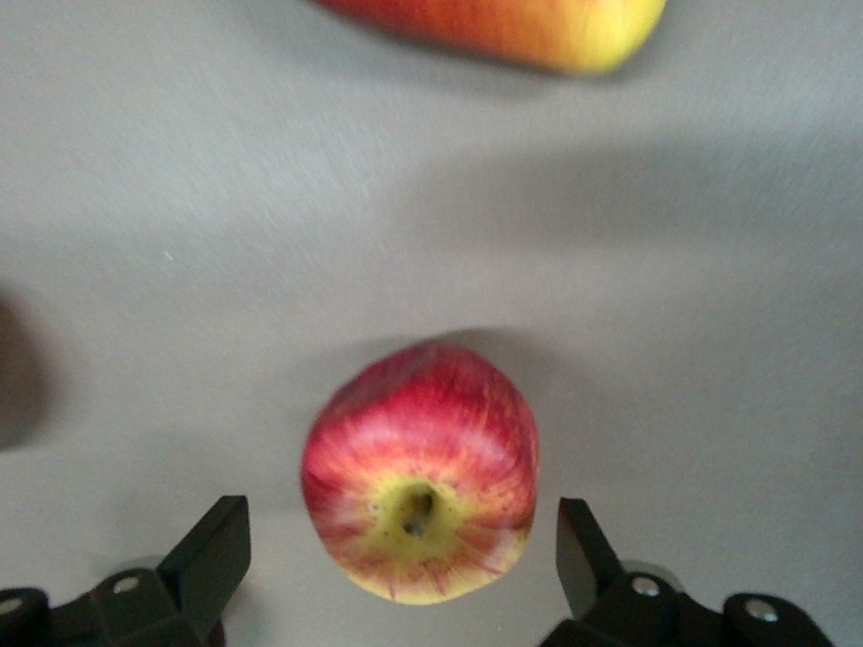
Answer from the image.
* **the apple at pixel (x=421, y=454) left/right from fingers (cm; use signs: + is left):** -0.7
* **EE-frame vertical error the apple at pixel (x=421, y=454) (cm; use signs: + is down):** -3.3
